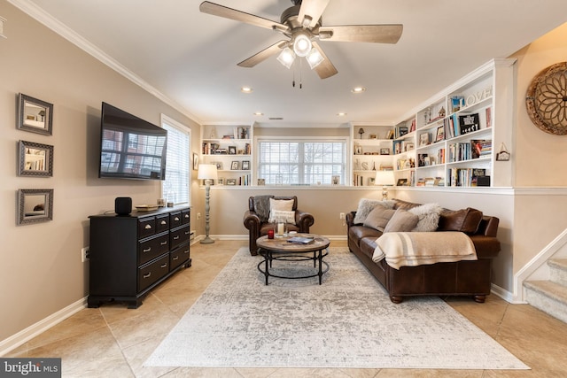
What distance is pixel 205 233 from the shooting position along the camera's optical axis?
17.7 feet

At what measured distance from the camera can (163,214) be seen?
114 inches

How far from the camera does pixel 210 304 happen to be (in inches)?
96.6

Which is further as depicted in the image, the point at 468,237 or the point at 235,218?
the point at 235,218

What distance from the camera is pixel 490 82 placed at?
2.98 metres

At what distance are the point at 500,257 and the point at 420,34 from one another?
236 centimetres

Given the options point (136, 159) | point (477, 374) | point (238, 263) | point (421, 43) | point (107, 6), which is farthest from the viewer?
point (238, 263)

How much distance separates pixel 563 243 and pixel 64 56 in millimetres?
4961

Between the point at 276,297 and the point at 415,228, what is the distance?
5.78 feet

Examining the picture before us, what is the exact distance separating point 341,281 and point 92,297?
255 centimetres

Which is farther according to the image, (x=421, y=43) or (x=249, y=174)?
(x=249, y=174)

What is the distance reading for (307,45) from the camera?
169 cm

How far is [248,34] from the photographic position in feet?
7.34

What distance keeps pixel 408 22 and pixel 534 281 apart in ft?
8.88

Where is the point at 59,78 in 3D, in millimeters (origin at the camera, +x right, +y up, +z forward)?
(-1875, 928, 2152)

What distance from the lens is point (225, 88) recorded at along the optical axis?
11.4 feet

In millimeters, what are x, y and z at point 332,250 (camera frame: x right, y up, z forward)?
(842, -1062, 4398)

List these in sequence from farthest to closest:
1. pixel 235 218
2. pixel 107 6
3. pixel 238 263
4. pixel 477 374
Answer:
pixel 235 218 > pixel 238 263 > pixel 107 6 > pixel 477 374

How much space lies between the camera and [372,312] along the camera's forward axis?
230 cm

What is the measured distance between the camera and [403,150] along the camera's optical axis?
4.98 m

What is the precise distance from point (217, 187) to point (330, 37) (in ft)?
13.4

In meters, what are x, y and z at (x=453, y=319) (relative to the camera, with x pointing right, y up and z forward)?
(1.44, -1.11, 2.19)

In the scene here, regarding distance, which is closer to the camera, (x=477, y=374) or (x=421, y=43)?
(x=477, y=374)
